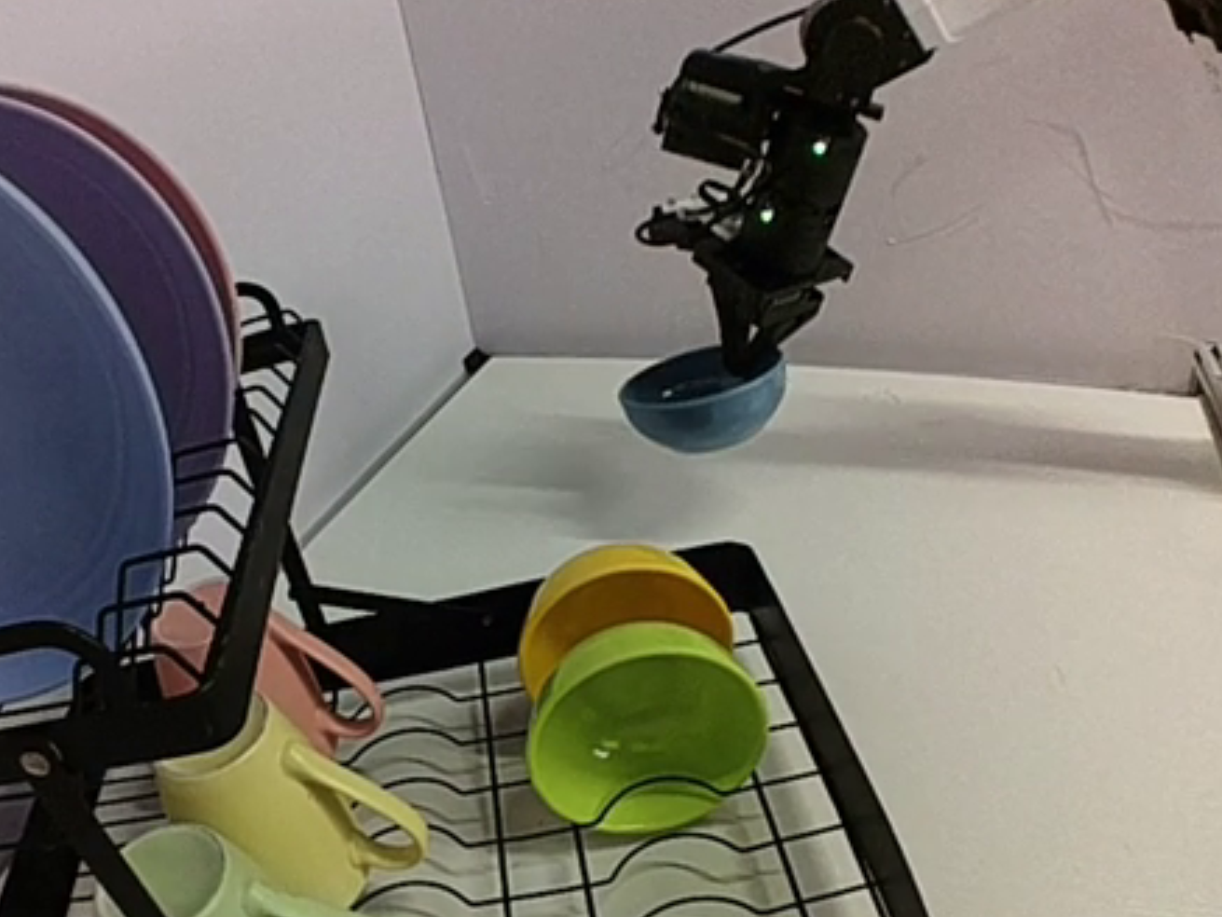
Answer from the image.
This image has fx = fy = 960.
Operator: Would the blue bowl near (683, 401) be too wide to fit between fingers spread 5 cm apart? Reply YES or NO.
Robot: YES
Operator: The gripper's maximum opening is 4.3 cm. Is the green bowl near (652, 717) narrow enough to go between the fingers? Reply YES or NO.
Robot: NO
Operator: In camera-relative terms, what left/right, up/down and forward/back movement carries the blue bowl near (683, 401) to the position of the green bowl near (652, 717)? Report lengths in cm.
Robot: 4.9 cm to the left, then 17.3 cm down, then 18.3 cm back
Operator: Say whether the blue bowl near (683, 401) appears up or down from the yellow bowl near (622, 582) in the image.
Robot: Up
